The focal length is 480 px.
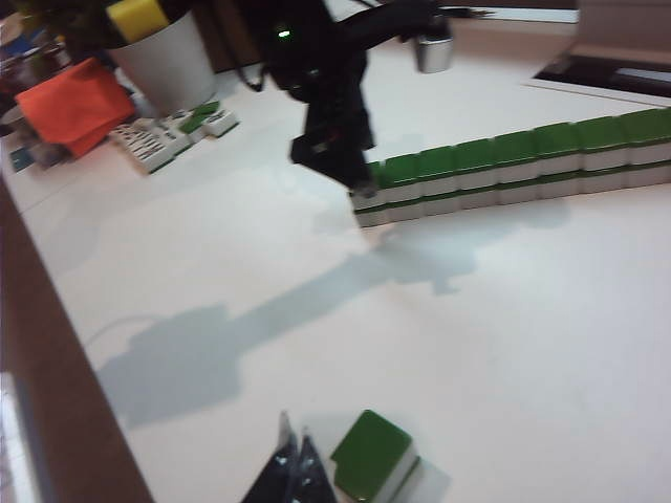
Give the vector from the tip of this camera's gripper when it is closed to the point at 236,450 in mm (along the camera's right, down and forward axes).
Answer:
(-64, 102, 238)

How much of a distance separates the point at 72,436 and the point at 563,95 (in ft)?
1.89

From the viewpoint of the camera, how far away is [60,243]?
638 millimetres

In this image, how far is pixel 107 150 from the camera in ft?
2.73

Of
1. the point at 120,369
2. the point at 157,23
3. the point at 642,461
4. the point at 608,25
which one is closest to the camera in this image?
the point at 642,461

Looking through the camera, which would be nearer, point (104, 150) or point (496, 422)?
point (496, 422)

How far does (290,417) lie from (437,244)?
190mm

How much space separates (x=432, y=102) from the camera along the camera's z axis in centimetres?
60.1

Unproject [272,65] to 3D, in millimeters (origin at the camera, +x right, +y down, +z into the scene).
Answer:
(-47, -125, 325)

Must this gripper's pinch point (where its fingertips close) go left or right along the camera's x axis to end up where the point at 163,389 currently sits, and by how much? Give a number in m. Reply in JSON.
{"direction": "left", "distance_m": 0.138}

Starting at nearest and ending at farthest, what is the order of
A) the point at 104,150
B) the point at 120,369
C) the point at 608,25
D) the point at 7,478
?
the point at 7,478 → the point at 120,369 → the point at 608,25 → the point at 104,150

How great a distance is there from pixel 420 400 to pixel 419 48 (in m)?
0.23

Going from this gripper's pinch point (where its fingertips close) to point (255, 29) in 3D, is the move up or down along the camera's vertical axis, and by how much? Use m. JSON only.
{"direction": "up", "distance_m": 0.180}

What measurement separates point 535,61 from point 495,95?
8.4cm

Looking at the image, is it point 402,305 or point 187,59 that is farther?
point 187,59

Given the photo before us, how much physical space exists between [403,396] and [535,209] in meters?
0.20

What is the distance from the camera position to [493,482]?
0.885 ft

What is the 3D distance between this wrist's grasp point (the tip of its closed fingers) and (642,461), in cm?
24.4

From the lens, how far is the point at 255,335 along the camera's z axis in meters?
0.41

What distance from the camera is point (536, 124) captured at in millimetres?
501

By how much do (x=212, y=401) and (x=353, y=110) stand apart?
243 mm

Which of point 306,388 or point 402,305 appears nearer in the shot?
point 306,388

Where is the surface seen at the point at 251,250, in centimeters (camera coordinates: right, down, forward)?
(-9.4, 0.1, 49.6)

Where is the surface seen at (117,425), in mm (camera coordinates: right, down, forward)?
(-178, 140, 382)

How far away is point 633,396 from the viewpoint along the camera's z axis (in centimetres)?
27.9

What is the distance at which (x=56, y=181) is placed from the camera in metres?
0.80

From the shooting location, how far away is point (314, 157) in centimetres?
33.5
